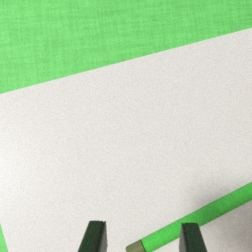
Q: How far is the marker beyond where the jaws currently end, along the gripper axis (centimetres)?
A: 6.6 cm
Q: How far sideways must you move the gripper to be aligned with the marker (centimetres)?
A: Right: 4.4 cm
